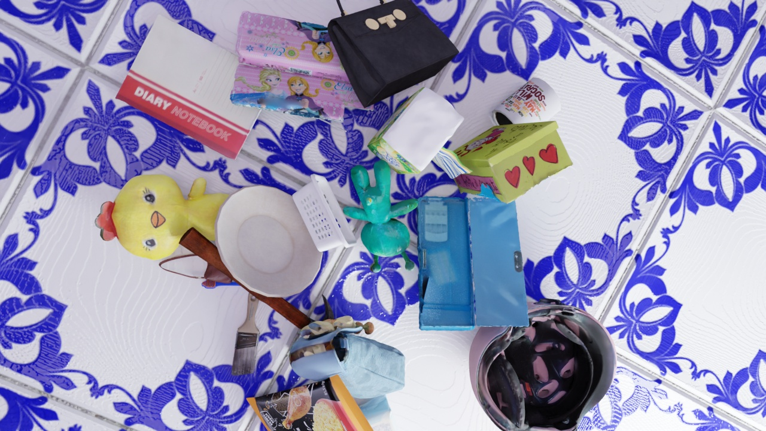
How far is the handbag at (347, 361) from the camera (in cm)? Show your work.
Opposite edges: (294, 343), (404, 386)
True span parallel to the image plane ≈ 19.5 cm
Span in the image = √((404 - 294)² + (386 - 343)²) = 118 px
Focal length ≈ 550 px
Depth = focal length × true span / span in the image = 550 × 19.5 / 118 = 90.9 cm
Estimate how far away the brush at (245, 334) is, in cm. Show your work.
Opposite edges: (253, 295), (243, 375)
True span parallel to the image plane ≈ 13.7 cm
Span in the image = √((253 - 243)² + (375 - 295)²) = 81 px
Depth = focal length × true span / span in the image = 550 × 13.7 / 81 = 93.0 cm
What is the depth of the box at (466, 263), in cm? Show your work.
Opposite edges: (472, 197), (472, 329)
True span parallel to the image plane ≈ 21.9 cm
Span in the image = 329 - 197 = 132 px
Depth = focal length × true span / span in the image = 550 × 21.9 / 132 = 91.2 cm
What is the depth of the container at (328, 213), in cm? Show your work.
Opposite edges: (312, 174), (346, 247)
True span parallel to the image plane ≈ 13.2 cm
Span in the image = √((346 - 312)² + (247 - 174)²) = 81 px
Depth = focal length × true span / span in the image = 550 × 13.2 / 81 = 89.6 cm
